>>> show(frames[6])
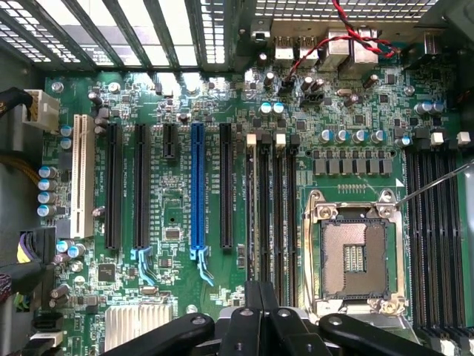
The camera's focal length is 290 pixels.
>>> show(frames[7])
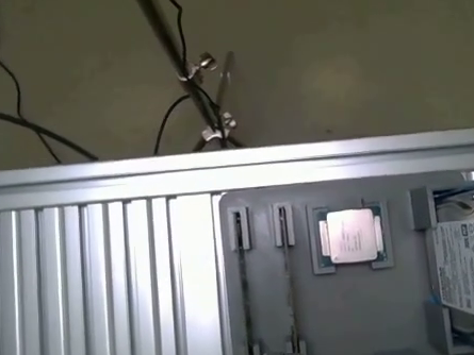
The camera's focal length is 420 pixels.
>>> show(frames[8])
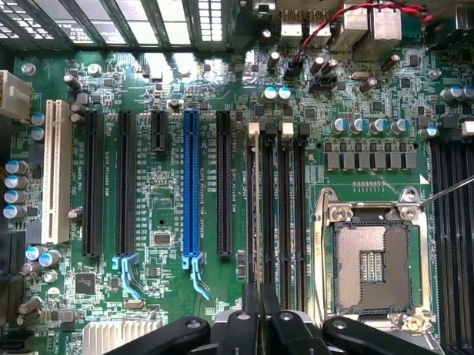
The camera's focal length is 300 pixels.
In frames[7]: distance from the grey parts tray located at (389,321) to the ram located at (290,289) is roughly 8.5cm
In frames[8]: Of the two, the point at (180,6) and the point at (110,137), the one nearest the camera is the point at (180,6).
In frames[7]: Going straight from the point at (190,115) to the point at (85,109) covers 30.3cm.
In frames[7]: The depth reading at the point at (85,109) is 122.6cm.
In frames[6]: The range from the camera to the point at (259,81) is 22.6cm.
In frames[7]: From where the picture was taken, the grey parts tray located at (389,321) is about 32.9cm away.
